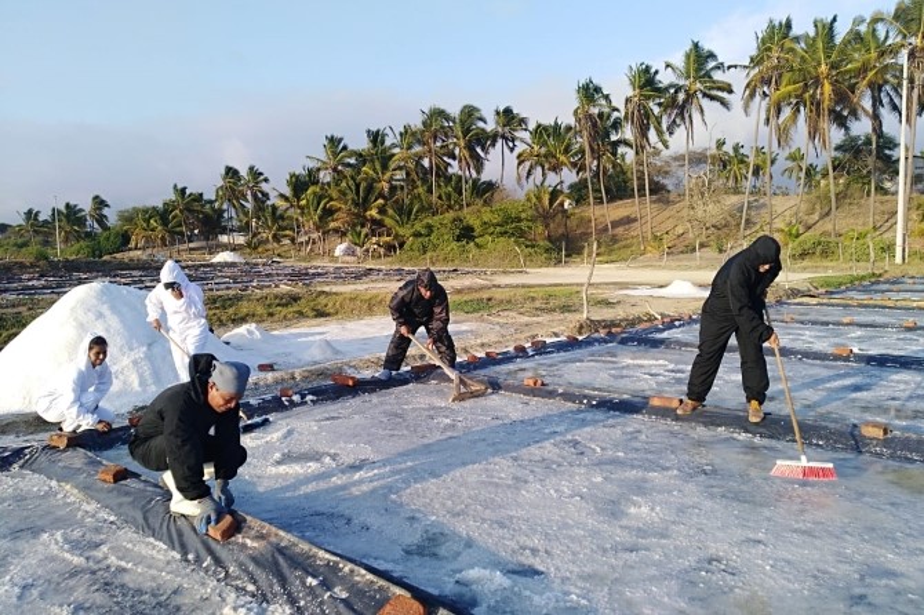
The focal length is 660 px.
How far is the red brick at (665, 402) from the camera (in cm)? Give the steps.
Endpoints: (648, 400), (681, 403)
Real span ≈ 19.9 cm
Span in pixels = √((681 − 648)² + (403 − 400)²) = 33 px
Depth = focal length × real span ÷ span in pixels = 660 × 19.9 ÷ 33 = 398.0 cm
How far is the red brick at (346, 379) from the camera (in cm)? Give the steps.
Endpoints: (331, 378), (358, 382)
Real span ≈ 20.3 cm
Span in pixels = √((358 − 331)² + (382 − 378)²) = 27 px
Depth = focal length × real span ÷ span in pixels = 660 × 20.3 ÷ 27 = 496.2 cm
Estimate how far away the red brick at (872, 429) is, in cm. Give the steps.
Endpoints: (858, 430), (890, 430)
Real span ≈ 16.1 cm
Span in pixels = 890 − 858 = 32 px
Depth = focal length × real span ÷ span in pixels = 660 × 16.1 ÷ 32 = 332.1 cm
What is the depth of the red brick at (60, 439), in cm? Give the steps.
Endpoints: (47, 438), (72, 442)
Real span ≈ 13.3 cm
Span in pixels = √((72 − 47)² + (442 − 438)²) = 25 px
Depth = focal length × real span ÷ span in pixels = 660 × 13.3 ÷ 25 = 351.1 cm
